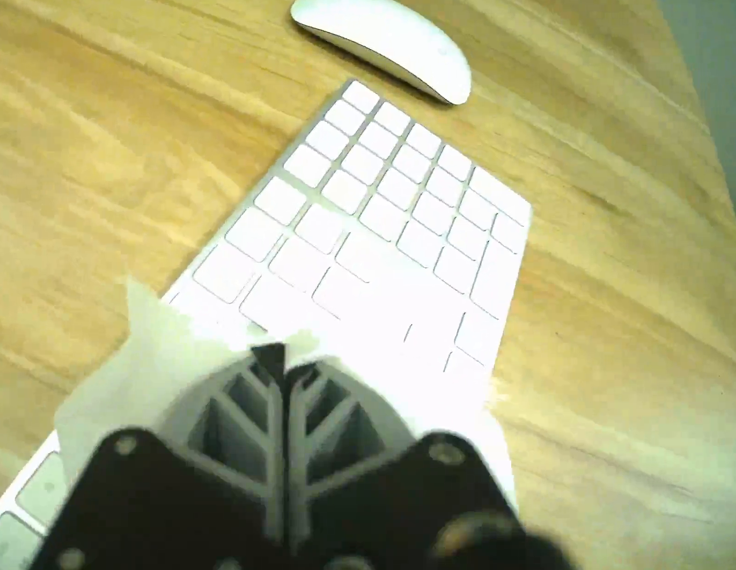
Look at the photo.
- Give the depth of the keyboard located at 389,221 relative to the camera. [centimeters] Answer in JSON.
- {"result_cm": 18.7}
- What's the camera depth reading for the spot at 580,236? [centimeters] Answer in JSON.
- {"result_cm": 24.8}
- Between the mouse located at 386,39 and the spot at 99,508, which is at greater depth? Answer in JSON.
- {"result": "mouse located at 386,39"}
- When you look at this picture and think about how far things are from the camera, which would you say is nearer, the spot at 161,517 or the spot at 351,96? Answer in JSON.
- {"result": "spot at 161,517"}
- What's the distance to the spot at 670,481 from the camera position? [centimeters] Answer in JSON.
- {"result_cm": 20.4}
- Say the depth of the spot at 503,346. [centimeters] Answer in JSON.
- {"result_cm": 19.4}
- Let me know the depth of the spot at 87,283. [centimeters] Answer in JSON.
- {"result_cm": 13.3}
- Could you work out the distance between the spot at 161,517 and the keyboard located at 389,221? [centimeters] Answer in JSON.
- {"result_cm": 14.5}
